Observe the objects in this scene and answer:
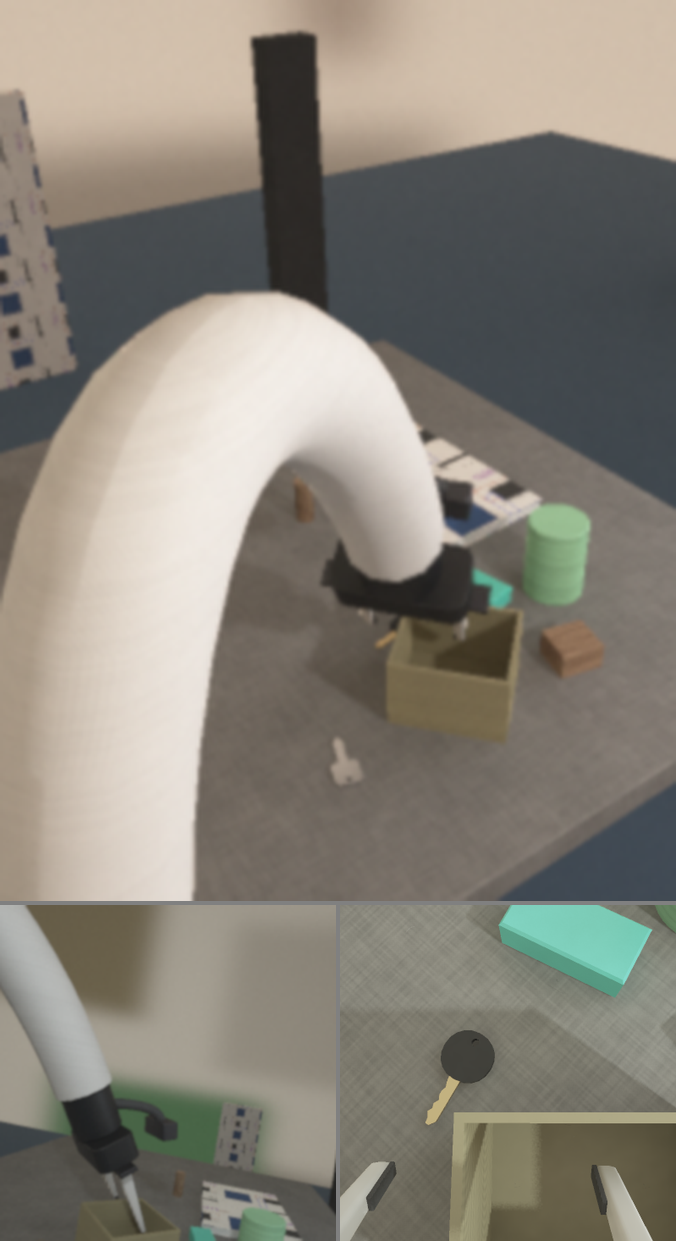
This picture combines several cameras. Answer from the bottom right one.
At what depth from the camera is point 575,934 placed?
144 millimetres

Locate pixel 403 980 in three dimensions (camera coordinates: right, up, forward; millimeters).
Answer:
(-56, 49, 169)

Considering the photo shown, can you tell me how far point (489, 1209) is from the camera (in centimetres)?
14.0

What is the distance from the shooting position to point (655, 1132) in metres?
0.14

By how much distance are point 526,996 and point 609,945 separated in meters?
0.05

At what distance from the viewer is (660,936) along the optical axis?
0.524 feet

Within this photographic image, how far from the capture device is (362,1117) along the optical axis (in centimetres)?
16.1

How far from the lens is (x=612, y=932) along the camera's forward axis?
0.14 metres

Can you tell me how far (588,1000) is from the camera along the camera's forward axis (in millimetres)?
159

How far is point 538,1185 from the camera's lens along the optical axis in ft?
0.48

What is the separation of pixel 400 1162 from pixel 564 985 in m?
0.12

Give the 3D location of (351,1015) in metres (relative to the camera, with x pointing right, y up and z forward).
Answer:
(-0.082, 0.030, 0.169)

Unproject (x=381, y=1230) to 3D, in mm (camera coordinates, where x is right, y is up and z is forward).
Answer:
(-59, -74, 152)

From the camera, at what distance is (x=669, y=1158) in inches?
5.57
